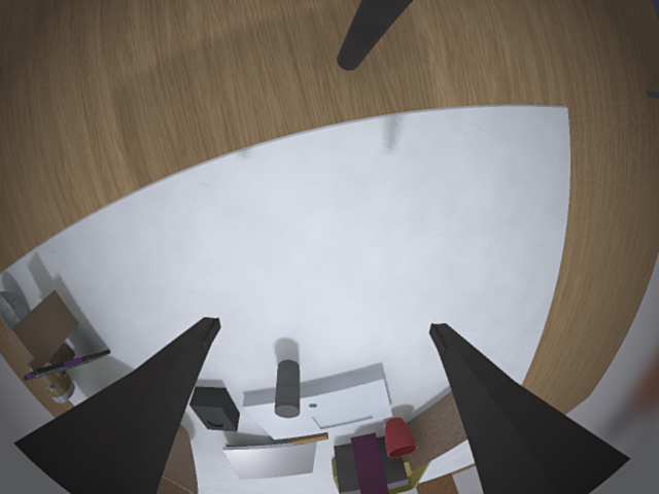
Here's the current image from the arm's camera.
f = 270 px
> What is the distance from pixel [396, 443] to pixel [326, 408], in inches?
5.1in
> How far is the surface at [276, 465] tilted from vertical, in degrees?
80°
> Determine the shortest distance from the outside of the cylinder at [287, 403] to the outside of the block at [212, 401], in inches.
3.3in
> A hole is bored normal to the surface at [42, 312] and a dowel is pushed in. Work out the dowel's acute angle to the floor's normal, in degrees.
90°
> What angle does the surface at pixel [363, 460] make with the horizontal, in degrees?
78°
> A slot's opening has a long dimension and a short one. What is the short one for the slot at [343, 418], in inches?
1.6in
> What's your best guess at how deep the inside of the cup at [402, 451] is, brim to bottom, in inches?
2.0in
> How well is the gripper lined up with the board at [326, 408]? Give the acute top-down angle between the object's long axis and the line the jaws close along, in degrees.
17°
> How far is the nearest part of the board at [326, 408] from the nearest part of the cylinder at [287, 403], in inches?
1.1in
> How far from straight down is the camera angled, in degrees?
24°
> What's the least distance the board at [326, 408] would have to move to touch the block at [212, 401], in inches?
0.8in
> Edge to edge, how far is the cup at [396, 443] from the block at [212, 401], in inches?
8.6in
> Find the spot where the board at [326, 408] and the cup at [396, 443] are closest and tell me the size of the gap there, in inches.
1.4in
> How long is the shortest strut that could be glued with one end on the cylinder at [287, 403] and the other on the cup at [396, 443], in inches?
7.3in
